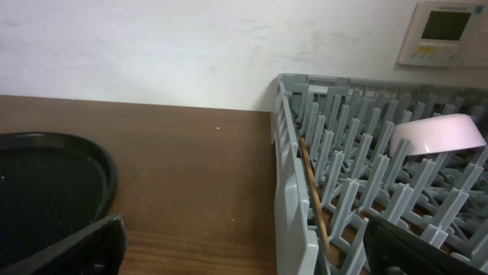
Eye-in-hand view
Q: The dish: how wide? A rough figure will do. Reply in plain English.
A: 5 cm or so.
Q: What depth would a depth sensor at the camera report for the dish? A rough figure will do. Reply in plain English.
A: Around 33 cm.
